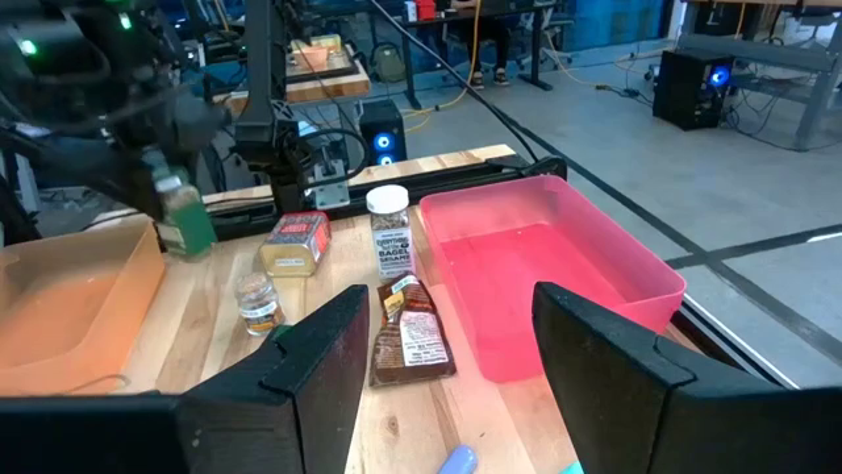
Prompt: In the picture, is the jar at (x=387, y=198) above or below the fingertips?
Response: above

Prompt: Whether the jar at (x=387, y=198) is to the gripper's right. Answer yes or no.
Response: no

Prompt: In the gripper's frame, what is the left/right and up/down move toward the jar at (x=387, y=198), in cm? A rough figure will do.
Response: 5 cm left and 7 cm down

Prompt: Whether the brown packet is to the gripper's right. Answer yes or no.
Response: no

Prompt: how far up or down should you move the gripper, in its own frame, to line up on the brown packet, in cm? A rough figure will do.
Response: 19 cm down

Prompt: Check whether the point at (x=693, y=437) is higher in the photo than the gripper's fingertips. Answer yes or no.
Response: no

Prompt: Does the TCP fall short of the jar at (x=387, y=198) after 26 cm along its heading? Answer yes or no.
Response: yes

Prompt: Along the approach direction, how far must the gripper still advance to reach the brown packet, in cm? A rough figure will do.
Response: about 25 cm

